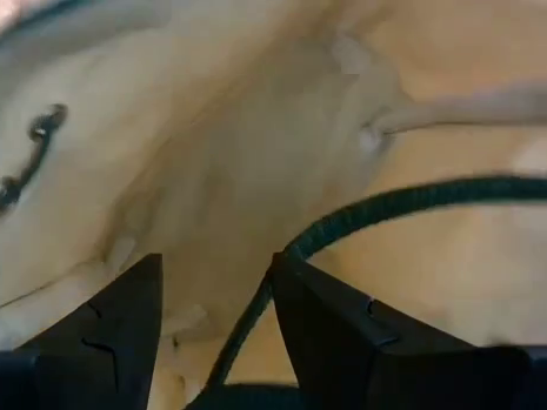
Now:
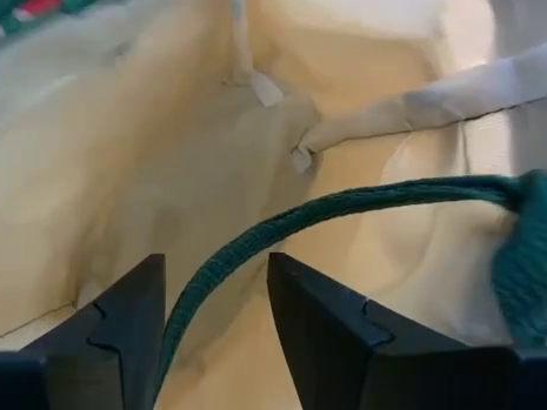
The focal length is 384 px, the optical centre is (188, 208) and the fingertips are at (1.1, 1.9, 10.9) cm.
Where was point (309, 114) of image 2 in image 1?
[392, 90]
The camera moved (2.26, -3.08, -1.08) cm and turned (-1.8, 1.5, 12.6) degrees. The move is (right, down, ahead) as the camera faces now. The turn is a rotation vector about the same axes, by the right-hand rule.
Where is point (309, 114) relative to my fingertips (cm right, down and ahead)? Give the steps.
In image 1: (392, 90)
Lens distortion: small
With the camera's turn undone = (392, 90) rotated by (1.8, -1.5, -12.6) degrees = (350, 38)
Parallax in y = 38 - 114 = -76 px
Pixels from centre = 38 - 208 = -170 px
Depth = (focal length * move down - pixels from centre * move ahead) / parallax = (384 * (-3.08) - (-170) * (-1.08)) / (-76) = (-1182.72 - 183.6) / (-76) = -1366.32 / (-76) = 18.0 cm
Right of the camera = (x - centre x) * depth / focal length = (309 - 188) * 18.0 / 384 = 5.7 cm
Down from the camera = (y - centre y) * depth / focal length = (114 - 208) * 18.0 / 384 = -4.4 cm
From the fingertips = (right, down, depth) - fingertips = (5.7, -4.4, 18.0) - (1.1, 1.9, 10.9) = (4.6, -6.3, 7.1) cm
Would the fingertips close on that exact spot? no
